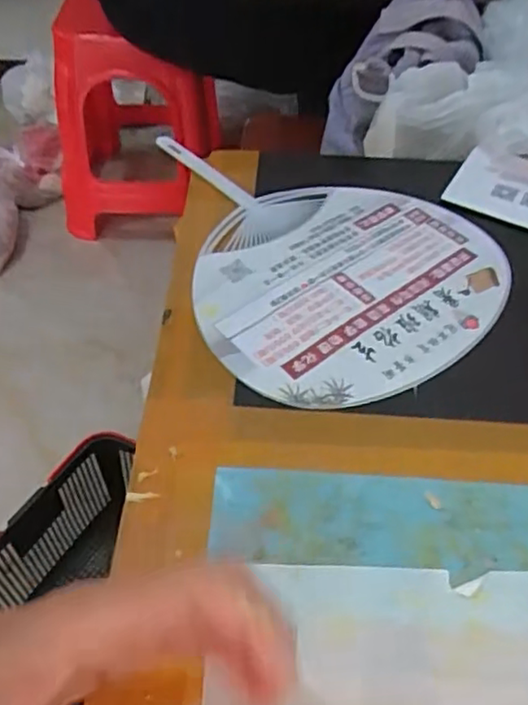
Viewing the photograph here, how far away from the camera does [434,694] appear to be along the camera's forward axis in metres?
0.280

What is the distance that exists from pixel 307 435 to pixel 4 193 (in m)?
1.503

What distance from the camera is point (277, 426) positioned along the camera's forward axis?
1.242 ft

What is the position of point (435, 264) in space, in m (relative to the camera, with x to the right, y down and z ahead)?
(0.125, -0.063, 0.474)

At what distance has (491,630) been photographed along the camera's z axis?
302mm

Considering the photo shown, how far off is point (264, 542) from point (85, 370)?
1.123m

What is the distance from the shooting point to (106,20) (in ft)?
4.348

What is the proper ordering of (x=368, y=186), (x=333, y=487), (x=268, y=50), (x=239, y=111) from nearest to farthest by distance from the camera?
(x=333, y=487)
(x=368, y=186)
(x=268, y=50)
(x=239, y=111)

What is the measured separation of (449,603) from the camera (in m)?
0.311

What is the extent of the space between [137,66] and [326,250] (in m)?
1.045

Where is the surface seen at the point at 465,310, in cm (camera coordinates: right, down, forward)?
(13.8, -2.8, 44.6)

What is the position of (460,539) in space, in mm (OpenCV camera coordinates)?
(100, 95, 333)

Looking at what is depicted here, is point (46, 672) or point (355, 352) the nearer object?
point (46, 672)

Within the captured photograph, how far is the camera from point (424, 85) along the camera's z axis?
57.3 centimetres

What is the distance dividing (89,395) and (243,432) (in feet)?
3.461

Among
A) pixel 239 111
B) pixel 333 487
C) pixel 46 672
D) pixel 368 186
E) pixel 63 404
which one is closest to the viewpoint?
pixel 46 672

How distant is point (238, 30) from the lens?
0.958 meters

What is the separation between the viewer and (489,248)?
1.600 feet

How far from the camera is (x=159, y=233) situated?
5.340 feet

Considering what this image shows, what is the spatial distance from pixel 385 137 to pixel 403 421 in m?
0.307

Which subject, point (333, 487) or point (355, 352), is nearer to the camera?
point (333, 487)

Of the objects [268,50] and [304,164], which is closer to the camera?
[304,164]

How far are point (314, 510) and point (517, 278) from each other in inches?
9.48
